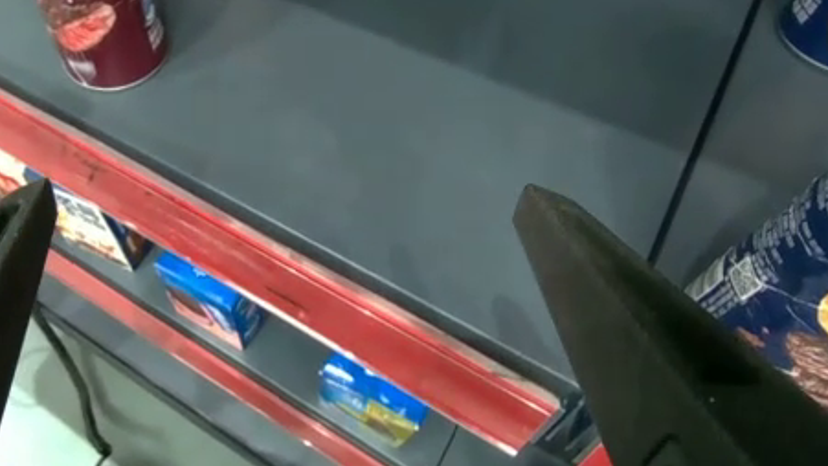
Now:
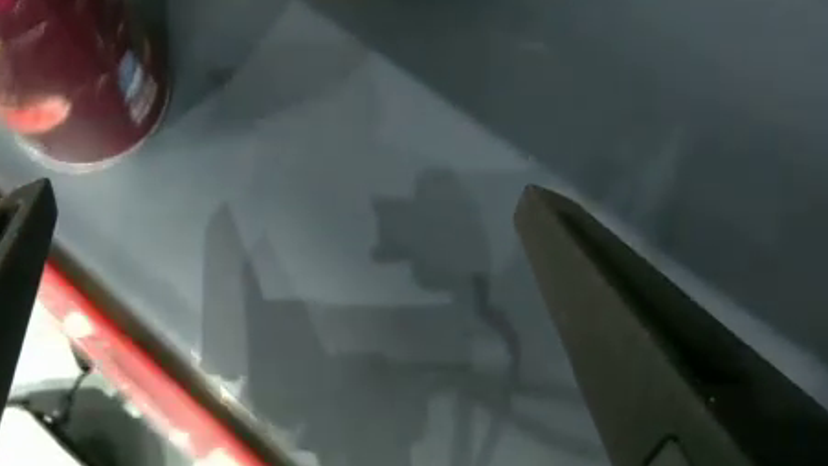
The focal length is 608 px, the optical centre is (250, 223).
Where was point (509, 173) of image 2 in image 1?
[400, 57]
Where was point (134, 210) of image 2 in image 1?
[149, 112]
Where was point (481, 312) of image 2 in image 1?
[393, 136]
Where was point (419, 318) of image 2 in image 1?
[352, 145]
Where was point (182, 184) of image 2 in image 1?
[180, 93]
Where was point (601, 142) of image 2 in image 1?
[458, 32]
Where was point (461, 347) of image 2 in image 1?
[383, 158]
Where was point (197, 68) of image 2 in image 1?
[183, 28]
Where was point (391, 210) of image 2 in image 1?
[324, 88]
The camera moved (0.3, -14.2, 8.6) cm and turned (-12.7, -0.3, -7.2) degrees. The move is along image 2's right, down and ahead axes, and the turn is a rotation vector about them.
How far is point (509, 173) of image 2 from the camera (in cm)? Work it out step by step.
Same point in image 1: (400, 57)
Lens distortion: small
Without the rotation = (400, 57) rotated by (12.7, 0.3, 7.2) degrees = (447, -77)
Disparity in y = -77 - 173 = -250 px
Pixels from centre = -77 - 223 = -300 px
Depth = (focal length * move down - pixels from centre * move ahead) / disparity = (608 * (-14.2) - (-300) * 8.6) / (-250) = (-8633.6 - (-2580)) / (-250) = -6053.6 / (-250) = 24.2 cm
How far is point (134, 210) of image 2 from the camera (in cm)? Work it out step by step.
Same point in image 1: (149, 112)
Lens distortion: small
Without the rotation = (149, 112) rotated by (12.7, 0.3, 7.2) degrees = (170, -48)
Disparity in y = -48 - 210 = -258 px
Pixels from centre = -48 - 223 = -271 px
Depth = (focal length * move down - pixels from centre * move ahead) / disparity = (608 * (-14.2) - (-271) * 8.6) / (-258) = (-8633.6 - (-2330.6)) / (-258) = -6303 / (-258) = 24.4 cm
